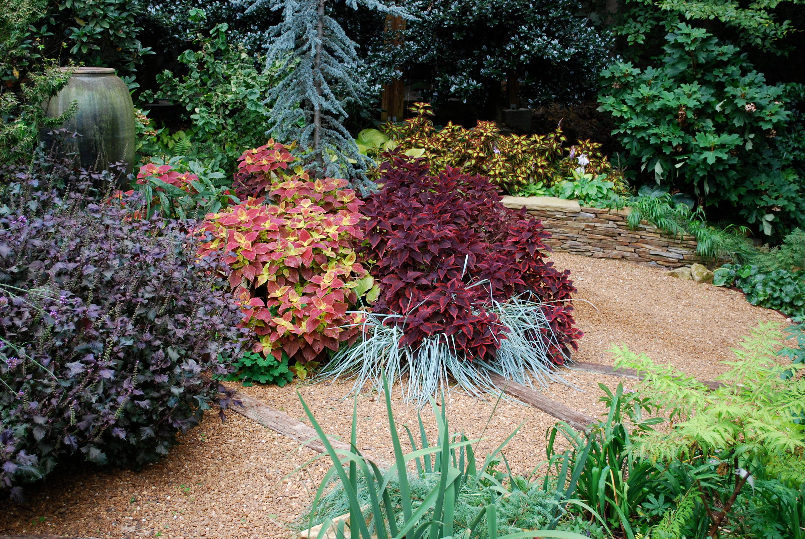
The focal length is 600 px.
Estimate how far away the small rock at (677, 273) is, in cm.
581.2
